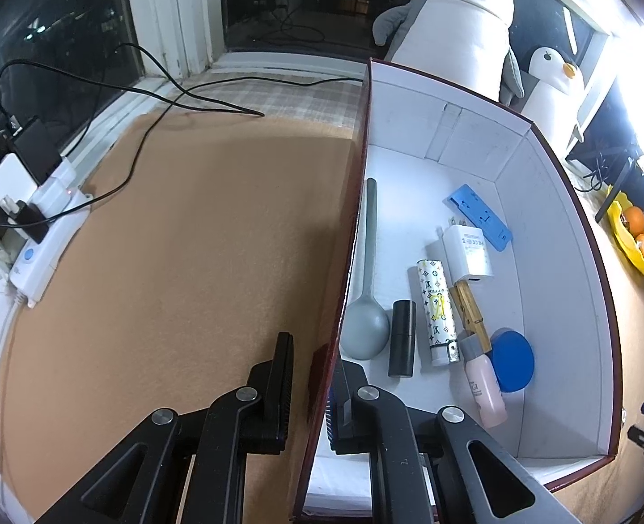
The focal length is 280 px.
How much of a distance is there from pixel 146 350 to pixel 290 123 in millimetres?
278

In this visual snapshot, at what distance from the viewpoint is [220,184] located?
0.780ft

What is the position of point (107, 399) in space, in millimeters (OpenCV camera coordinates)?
(-154, 99, 135)

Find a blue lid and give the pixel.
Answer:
(514, 361)

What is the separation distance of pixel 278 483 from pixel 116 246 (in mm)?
228

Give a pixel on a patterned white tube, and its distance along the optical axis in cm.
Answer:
[437, 311], 18.5 cm

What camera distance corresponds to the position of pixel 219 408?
0.066 m

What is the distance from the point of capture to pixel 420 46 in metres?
0.240

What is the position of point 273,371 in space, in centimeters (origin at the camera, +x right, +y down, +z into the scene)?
(-1.6, 3.6, 8.4)

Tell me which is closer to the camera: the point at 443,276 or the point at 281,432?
the point at 281,432

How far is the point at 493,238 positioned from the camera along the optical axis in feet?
0.767

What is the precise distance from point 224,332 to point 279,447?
0.405ft

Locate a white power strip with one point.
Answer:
(45, 258)

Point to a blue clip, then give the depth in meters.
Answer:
[477, 208], 0.247 meters

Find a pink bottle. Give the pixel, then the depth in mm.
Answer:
(485, 388), 154 mm

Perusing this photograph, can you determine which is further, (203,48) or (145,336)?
(203,48)

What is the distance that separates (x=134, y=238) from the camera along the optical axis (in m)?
0.201

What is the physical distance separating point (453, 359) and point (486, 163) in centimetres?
23.3

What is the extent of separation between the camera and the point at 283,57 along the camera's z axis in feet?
1.235

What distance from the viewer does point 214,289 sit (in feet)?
0.616

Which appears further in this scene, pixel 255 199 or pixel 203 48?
pixel 203 48

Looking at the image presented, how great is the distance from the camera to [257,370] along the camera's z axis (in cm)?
8.7

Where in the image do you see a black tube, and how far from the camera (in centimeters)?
[402, 337], 17.1 centimeters
